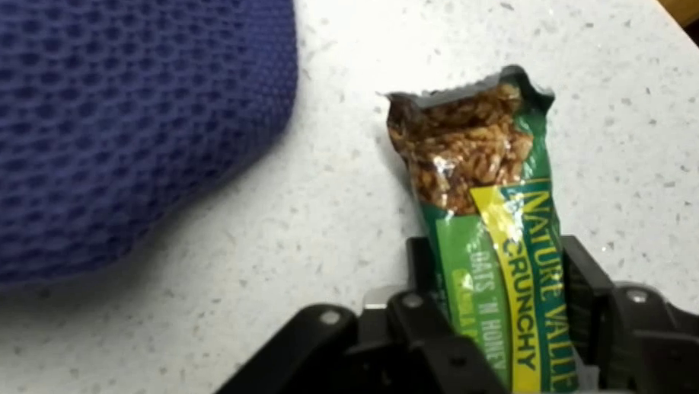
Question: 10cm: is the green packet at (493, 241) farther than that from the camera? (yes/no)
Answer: Yes

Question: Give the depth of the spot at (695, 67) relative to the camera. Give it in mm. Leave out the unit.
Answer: 177

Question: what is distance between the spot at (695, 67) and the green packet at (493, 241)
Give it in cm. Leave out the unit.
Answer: 9.6

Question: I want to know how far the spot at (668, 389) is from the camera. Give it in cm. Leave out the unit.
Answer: 8.2

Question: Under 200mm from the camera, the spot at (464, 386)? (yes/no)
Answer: Yes

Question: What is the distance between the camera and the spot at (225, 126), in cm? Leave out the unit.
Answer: 15.2

